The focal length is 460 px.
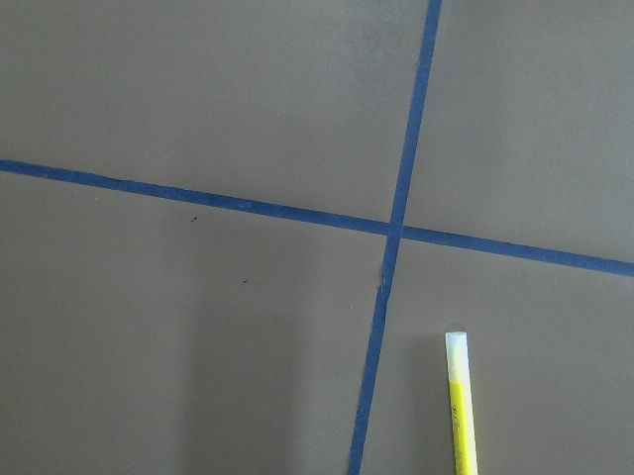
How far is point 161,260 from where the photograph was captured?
371mm

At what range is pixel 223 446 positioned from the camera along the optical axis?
1.200ft

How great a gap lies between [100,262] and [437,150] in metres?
0.285

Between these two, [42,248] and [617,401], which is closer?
[617,401]

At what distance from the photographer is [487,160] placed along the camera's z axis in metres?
0.356

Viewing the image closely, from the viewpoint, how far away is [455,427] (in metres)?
0.349

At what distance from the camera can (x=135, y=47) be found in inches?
14.72

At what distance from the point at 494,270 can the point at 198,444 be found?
272mm

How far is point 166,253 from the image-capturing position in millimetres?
371

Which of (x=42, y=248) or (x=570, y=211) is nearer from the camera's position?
(x=570, y=211)

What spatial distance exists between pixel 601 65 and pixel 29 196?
0.469 meters

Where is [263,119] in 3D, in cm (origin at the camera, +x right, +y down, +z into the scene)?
(-4.4, -9.4, 36.7)

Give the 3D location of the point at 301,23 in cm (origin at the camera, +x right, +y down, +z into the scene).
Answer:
(-1.3, -17.0, 36.6)

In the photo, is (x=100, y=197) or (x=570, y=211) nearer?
(x=570, y=211)

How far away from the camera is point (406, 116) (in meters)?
0.360

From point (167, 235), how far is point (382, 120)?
0.195m

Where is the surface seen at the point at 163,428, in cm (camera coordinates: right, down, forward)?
(-12.4, 15.6, 36.9)

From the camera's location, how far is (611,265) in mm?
350

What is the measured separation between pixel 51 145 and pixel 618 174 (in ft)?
1.485

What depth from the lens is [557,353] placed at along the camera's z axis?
35.2 centimetres

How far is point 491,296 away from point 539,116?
0.473ft
